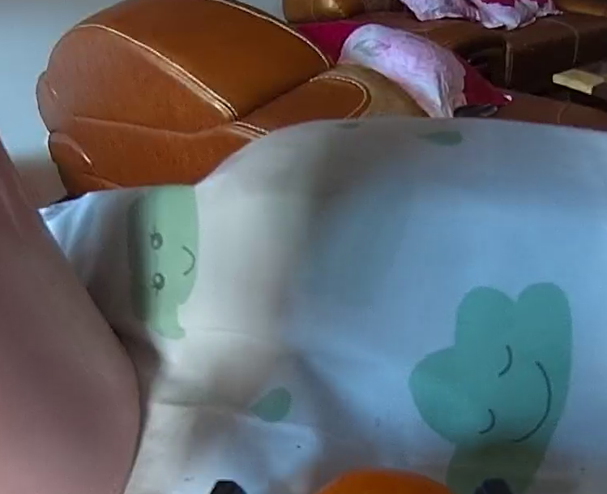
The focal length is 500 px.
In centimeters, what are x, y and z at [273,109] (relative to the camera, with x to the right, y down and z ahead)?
(-5.5, -24.3, 84.7)

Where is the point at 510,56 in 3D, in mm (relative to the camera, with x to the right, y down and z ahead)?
(833, -855, 1877)

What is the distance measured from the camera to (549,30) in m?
2.074

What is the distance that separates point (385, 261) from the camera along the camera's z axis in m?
0.133

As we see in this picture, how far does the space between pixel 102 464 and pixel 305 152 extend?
114 mm

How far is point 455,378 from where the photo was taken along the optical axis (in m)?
0.125

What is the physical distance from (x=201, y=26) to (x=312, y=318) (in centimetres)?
93.1

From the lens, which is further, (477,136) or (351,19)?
(351,19)

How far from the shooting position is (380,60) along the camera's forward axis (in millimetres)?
1063

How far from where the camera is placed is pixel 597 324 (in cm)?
11.4

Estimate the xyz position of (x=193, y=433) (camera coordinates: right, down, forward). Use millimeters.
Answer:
(-36, 57, 145)

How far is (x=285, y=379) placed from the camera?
145mm

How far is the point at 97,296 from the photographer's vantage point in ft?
0.603

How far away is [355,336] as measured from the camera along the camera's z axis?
13.6cm

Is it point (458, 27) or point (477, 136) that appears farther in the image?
point (458, 27)

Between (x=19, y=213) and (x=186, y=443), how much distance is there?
0.282ft

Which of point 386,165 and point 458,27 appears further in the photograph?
point 458,27

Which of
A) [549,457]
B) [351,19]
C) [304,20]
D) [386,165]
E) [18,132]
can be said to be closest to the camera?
[549,457]

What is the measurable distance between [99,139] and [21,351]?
1.312 meters

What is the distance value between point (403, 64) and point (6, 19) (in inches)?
59.56

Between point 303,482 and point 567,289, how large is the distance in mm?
88

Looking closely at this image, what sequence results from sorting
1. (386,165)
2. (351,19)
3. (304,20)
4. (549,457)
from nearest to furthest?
(549,457) → (386,165) → (351,19) → (304,20)

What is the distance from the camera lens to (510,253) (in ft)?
0.404
